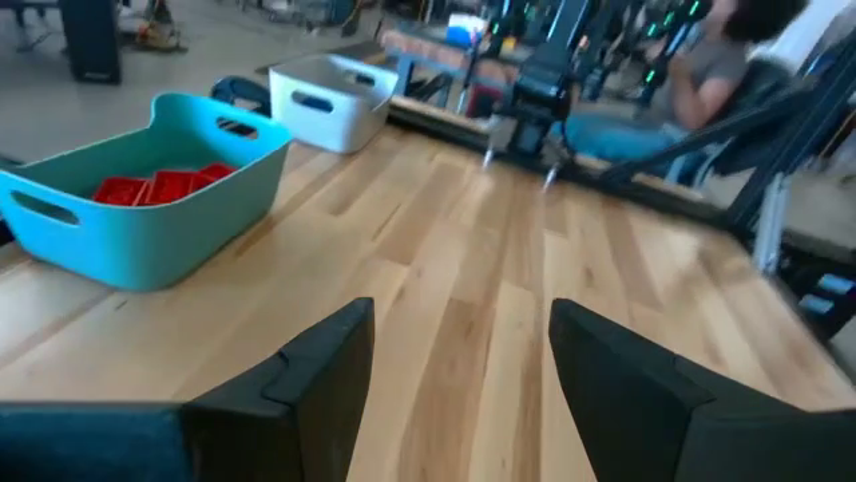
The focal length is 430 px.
Operator: does the small red block at (123, 189) fall within 19 cm of gripper tips
Write 1 for yes and 0 for no.
Robot: 0
